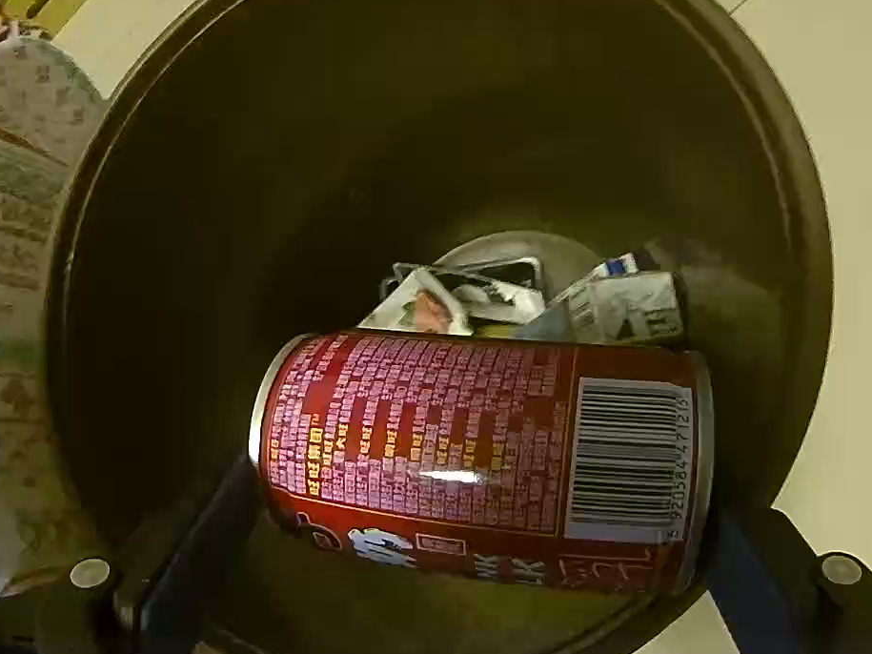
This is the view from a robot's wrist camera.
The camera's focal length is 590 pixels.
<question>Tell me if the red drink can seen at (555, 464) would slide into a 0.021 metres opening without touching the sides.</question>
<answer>No</answer>
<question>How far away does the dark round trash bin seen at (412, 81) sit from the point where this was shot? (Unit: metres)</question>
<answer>0.253 metres</answer>
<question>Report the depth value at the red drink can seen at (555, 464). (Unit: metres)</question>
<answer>0.097 metres</answer>
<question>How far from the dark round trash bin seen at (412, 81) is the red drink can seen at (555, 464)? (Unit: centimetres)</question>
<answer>20.4 centimetres</answer>
